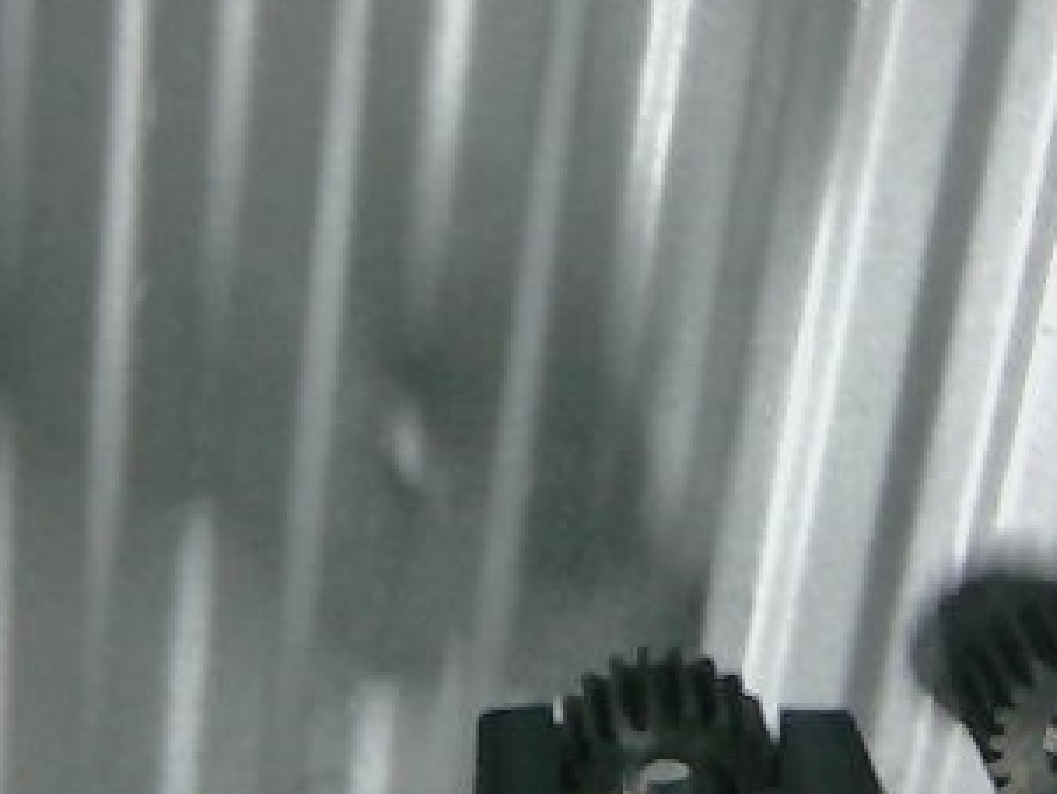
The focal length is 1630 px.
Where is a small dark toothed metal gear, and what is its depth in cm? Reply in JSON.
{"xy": [666, 743], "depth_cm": 15.1}
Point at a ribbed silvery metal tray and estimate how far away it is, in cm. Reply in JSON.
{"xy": [435, 61], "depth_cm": 15.6}
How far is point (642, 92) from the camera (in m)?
0.157
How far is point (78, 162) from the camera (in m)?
0.156
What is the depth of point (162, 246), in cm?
15.9
